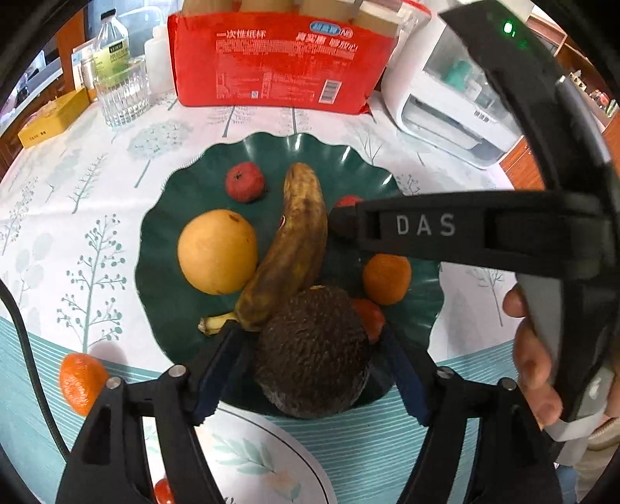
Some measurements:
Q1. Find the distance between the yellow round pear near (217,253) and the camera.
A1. 12.6 centimetres

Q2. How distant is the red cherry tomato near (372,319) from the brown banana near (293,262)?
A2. 6.3 centimetres

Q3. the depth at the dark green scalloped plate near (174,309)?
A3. 13.6 centimetres

